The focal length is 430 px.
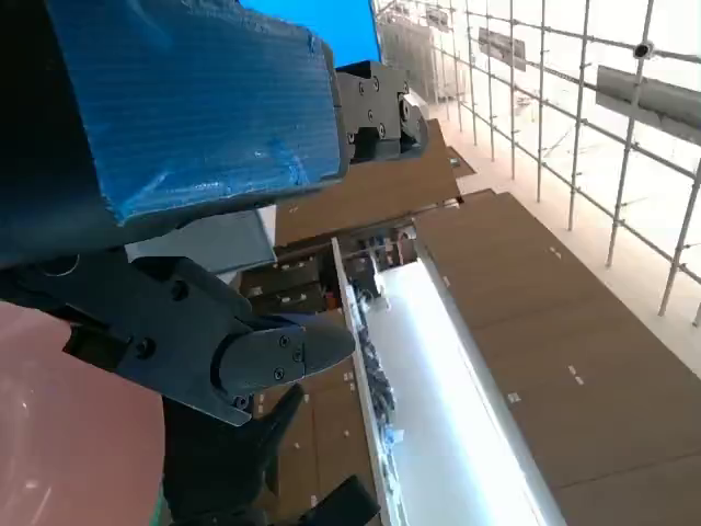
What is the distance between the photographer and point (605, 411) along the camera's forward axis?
1.948 metres

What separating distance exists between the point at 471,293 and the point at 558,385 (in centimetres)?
80.1

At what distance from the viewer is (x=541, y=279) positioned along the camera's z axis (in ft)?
8.827

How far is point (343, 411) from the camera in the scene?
7.888 ft

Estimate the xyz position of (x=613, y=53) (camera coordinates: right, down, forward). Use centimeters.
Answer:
(166.7, -133.7, 267.7)

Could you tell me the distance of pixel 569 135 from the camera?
3.349m

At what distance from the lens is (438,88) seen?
16.287 ft

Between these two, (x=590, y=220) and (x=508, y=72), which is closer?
(x=590, y=220)

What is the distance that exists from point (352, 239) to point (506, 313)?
1.767m

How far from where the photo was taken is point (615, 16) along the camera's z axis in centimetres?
260.4

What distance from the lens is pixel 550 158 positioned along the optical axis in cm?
366.7

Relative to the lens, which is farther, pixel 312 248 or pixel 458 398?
pixel 312 248

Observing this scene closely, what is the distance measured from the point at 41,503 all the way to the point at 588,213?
370.7 cm

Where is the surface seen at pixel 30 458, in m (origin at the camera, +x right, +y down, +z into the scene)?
(-0.231, 0.140, 0.308)

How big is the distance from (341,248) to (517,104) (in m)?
2.069

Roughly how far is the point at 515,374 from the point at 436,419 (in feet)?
2.127

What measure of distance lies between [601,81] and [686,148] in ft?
2.395

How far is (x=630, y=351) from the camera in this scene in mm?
2157

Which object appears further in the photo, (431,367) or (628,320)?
(431,367)

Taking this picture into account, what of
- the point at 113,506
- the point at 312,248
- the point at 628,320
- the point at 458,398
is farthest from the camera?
the point at 312,248

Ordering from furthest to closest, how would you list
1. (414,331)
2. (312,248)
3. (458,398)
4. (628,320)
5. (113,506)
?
(312,248) > (414,331) > (458,398) > (628,320) > (113,506)

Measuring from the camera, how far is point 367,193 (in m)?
4.062

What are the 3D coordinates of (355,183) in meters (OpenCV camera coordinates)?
(0.060, -0.792, 4.158)
